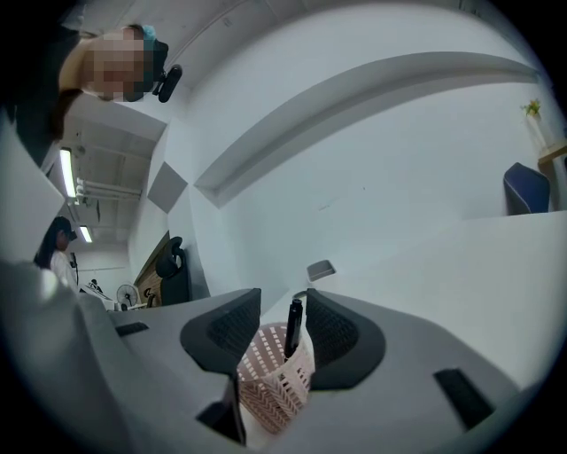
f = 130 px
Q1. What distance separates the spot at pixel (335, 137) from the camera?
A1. That's 0.542 m.

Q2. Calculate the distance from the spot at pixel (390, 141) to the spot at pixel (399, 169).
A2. Around 0.138 m.

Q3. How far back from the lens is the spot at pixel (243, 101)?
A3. 0.591 m, roughly.

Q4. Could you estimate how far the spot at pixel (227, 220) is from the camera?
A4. 0.805 m, roughly.

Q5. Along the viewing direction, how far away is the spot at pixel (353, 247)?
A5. About 0.499 m.

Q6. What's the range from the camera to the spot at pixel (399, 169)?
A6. About 0.425 m from the camera.

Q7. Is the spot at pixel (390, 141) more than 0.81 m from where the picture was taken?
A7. Nope.

